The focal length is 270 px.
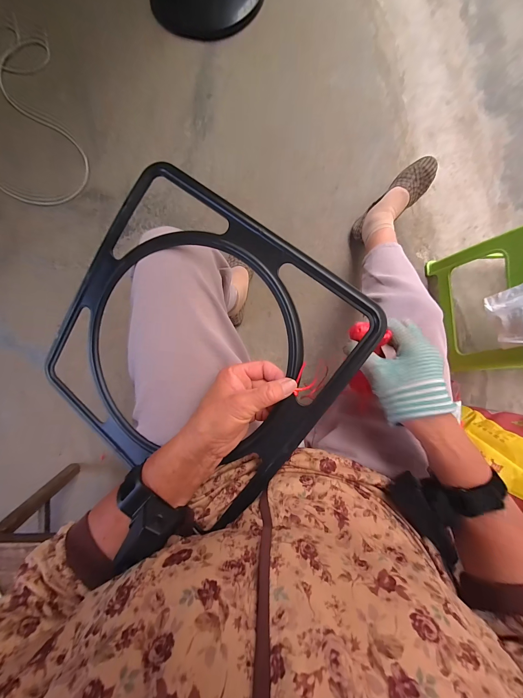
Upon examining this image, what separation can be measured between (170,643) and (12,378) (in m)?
1.34

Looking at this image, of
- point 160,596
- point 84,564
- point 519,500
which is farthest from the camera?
point 519,500

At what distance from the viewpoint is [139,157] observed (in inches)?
34.54

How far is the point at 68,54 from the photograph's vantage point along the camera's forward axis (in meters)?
0.92

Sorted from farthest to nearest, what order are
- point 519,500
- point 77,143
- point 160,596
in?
point 77,143 → point 519,500 → point 160,596

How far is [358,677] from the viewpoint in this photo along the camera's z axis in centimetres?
14.6

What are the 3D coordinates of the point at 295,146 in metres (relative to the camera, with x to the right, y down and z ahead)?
(0.108, -0.644, 0.863)

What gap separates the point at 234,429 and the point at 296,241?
0.73 m

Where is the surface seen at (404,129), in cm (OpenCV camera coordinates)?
(43.8, -67.4, 83.3)

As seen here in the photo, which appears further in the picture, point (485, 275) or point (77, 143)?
point (77, 143)

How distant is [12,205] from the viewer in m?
0.87

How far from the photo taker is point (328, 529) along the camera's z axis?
245 mm

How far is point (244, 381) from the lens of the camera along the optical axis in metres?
0.30

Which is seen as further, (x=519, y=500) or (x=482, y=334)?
(x=482, y=334)

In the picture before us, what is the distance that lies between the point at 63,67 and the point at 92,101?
0.623 feet

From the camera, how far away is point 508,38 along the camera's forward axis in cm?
84.7

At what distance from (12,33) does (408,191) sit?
144.0 cm

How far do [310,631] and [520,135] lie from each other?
4.294 feet

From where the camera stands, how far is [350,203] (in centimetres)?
83.6

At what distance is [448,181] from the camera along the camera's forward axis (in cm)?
83.1

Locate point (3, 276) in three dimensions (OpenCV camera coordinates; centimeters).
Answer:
(-84.1, -23.7, 88.5)

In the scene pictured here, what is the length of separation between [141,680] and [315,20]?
1480mm

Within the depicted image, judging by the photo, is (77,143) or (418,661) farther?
(77,143)
